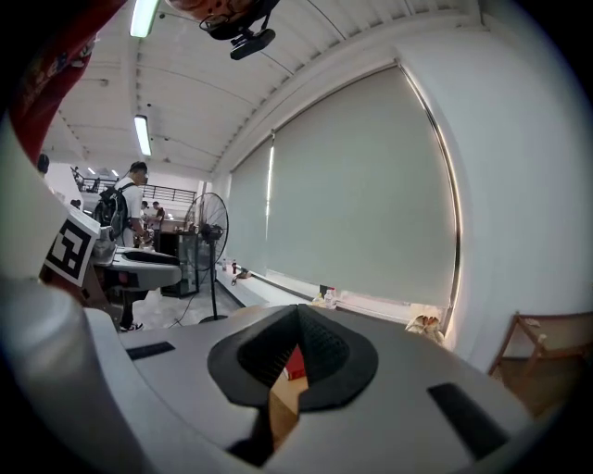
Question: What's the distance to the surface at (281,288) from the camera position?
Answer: I'd say 164.3 cm.

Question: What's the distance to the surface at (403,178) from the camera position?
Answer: I'd say 71.7 cm.

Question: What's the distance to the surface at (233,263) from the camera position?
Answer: I'd say 228.1 cm.

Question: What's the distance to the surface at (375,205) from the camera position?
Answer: I'd say 84.7 cm.

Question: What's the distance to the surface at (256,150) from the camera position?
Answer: I'd say 215.8 cm.

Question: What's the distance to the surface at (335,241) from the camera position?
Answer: I'd say 105.0 cm.

